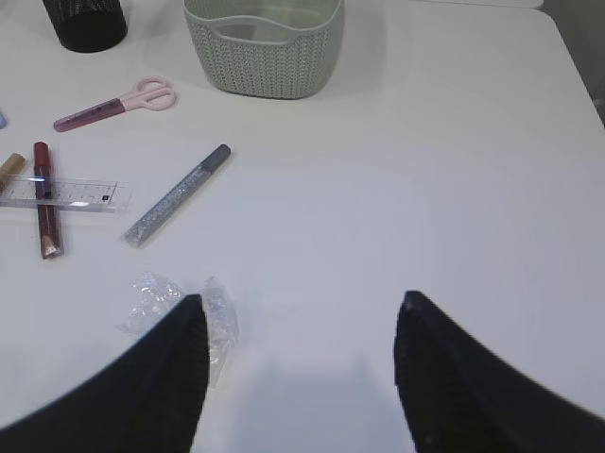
Before approaching the basket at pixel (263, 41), how far must I move horizontally and vertically to be lined up? Use millimetres.

Jog 27 millimeters to the left and 36 millimeters up.

Before approaching the plastic sheet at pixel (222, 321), how far must I move horizontally and vertically to be lined up? Use millimetres.

Jog 55 millimeters to the left and 146 millimeters down.

Report the depth value at the basket. Use millimetres.

Around 434 millimeters.

Given the gripper's current pointing direction, how far ahead of the fingertips is the plastic sheet? Use millimetres.

Estimated 182 millimeters.

